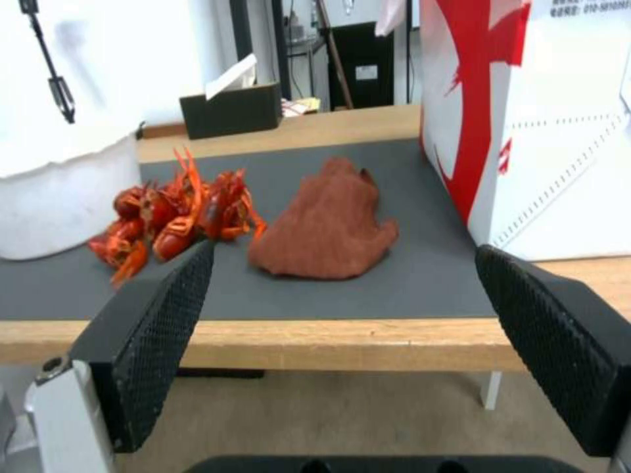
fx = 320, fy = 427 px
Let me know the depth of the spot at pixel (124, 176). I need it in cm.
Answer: 44.5
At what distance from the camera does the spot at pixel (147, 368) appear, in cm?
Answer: 8.1
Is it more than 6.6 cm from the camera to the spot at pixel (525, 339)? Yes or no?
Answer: Yes.
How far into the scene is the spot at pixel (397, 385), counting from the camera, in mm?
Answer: 1156
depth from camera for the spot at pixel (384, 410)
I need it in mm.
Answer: 1098
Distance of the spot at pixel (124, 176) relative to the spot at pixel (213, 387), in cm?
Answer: 96.6
